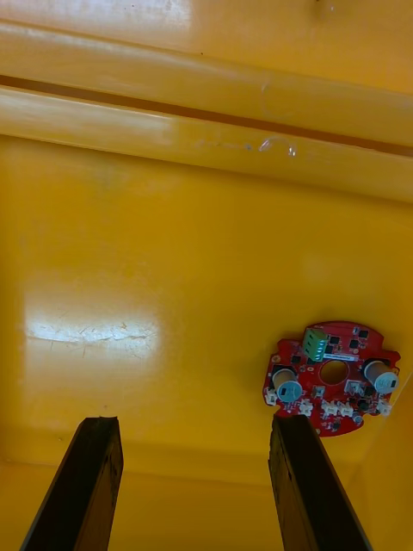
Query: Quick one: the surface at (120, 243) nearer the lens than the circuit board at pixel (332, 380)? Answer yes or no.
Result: Yes.
